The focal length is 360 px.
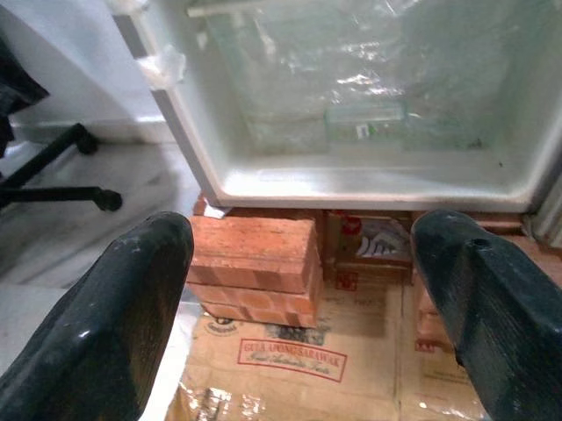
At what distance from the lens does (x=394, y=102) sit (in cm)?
47.1

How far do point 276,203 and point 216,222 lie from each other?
0.360ft

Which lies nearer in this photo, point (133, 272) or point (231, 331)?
point (133, 272)

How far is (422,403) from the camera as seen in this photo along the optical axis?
1.720ft

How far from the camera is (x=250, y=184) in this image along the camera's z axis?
53.5cm

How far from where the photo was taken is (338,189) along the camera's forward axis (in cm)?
49.6

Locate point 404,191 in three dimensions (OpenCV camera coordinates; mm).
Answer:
(159, -26, 473)

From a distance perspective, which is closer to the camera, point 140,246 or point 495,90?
point 140,246

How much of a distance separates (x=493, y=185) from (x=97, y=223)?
0.89 metres

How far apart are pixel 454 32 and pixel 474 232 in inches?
15.83

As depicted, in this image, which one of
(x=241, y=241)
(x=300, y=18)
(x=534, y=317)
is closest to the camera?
(x=534, y=317)

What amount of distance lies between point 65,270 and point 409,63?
85.3 centimetres

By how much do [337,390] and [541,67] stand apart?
0.50m

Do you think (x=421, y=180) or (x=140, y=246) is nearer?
(x=140, y=246)

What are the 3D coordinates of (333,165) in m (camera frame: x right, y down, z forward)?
(0.072, -0.067, 0.524)

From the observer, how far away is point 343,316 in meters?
0.63

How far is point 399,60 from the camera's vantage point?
0.43m

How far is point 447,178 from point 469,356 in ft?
1.44

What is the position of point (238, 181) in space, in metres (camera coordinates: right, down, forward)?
(-0.069, -0.044, 0.542)

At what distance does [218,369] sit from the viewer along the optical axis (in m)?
0.61

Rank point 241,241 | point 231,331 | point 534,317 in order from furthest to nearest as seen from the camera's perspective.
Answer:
1. point 231,331
2. point 241,241
3. point 534,317

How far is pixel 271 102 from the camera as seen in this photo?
19.81 inches

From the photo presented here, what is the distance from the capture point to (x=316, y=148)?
0.55 m
